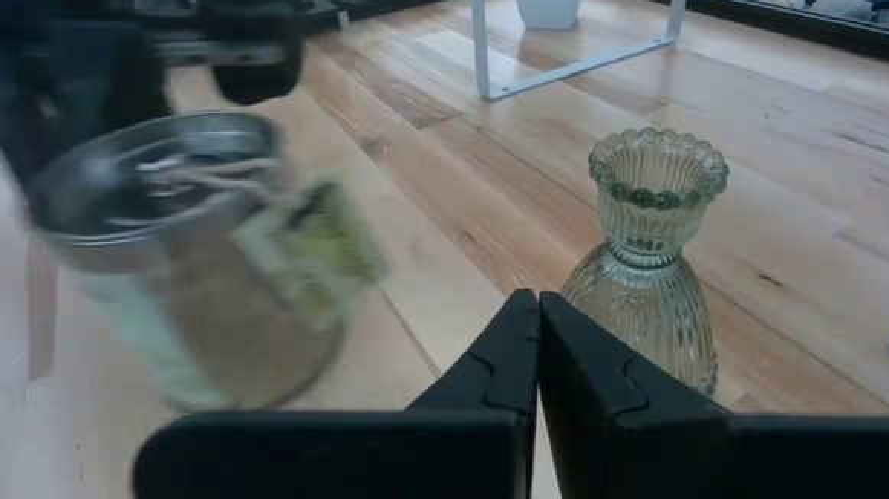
the olive bell-shaped holder at x=648, y=247 left-right relation to gripper: right
forward distance from the gripper tips along the gripper's axis to the olive bell-shaped holder at x=648, y=247: 3.6 centimeters
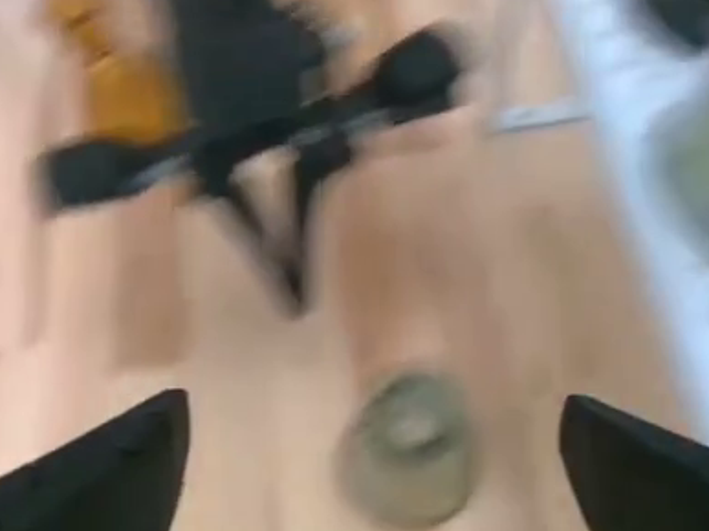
the holder at x=411, y=449 left-right relation to gripper: right
forward distance from the gripper tips along the gripper's axis to the holder at x=411, y=449: 15.8 centimeters
